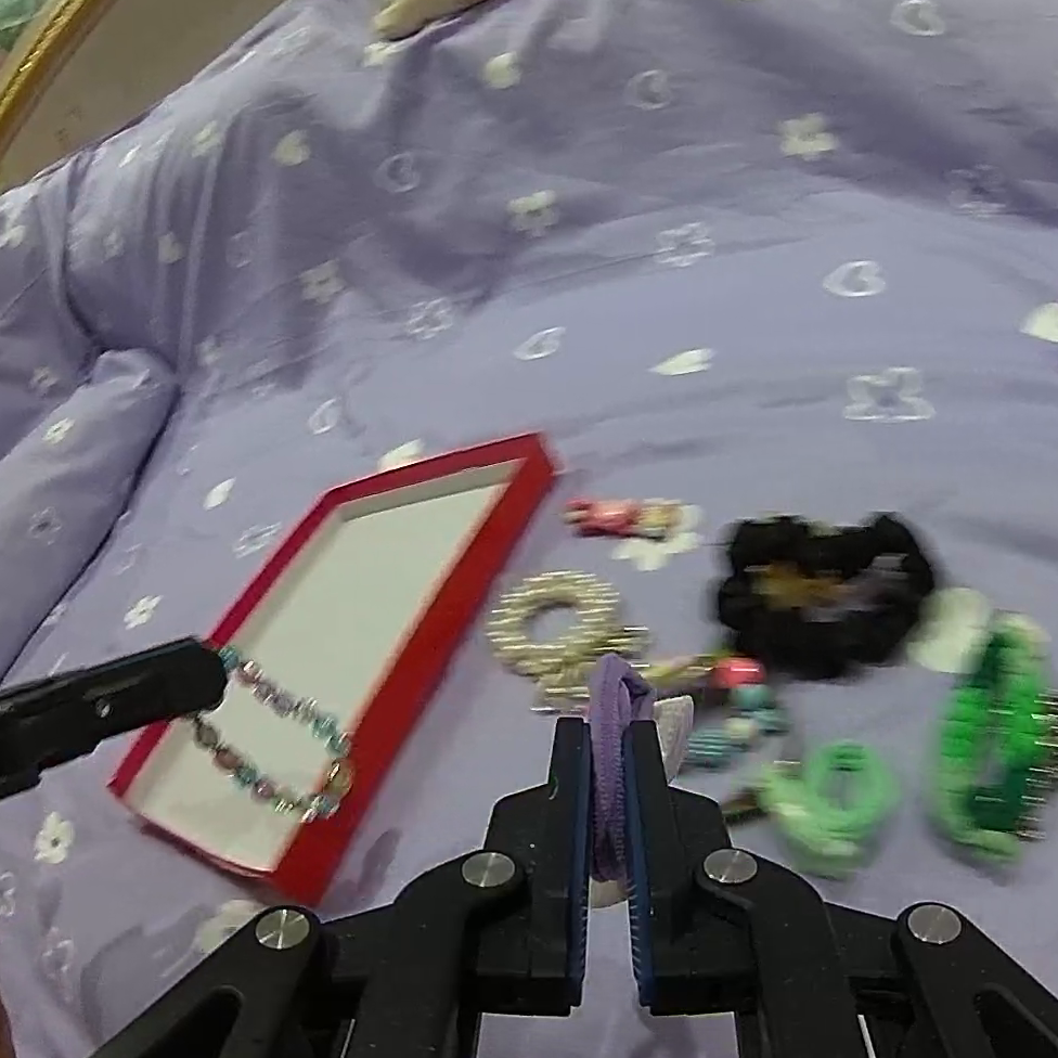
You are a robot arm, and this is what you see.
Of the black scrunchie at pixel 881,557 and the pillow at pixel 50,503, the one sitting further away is the pillow.
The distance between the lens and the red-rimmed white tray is 39 centimetres.
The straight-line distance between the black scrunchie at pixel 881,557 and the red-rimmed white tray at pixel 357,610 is 30 centimetres.
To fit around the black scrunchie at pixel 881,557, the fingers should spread 6 centimetres.
